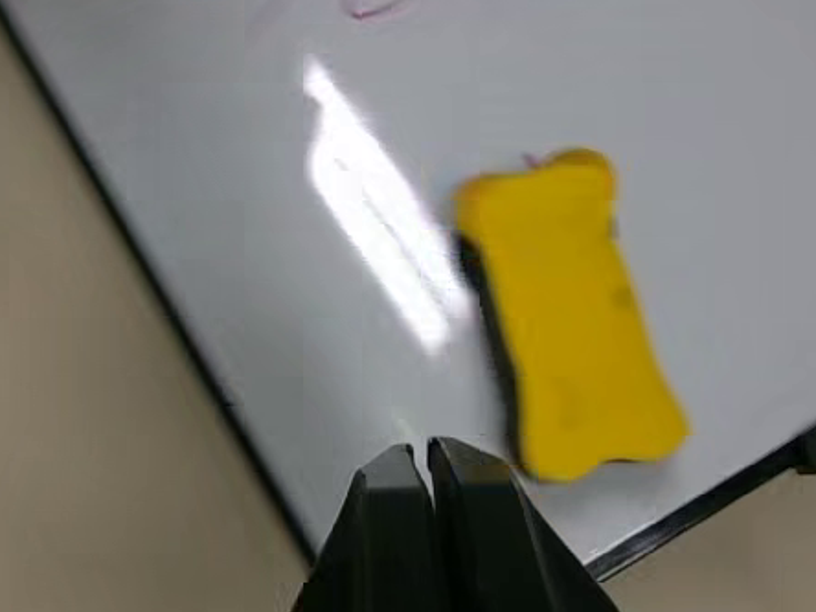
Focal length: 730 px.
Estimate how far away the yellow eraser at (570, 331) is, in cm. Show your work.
Physical span: about 6.6 cm
Edge pixels: (524, 174), (608, 459)
Span in the image = sqrt((608 - 524)^2 + (459 - 174)^2) = 297 px
Depth = focal length * physical span / span in the image = 730 * 6.6 / 297 = 16.2 cm
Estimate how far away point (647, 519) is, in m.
0.160
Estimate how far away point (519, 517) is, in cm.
7.5
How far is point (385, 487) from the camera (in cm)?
8.2
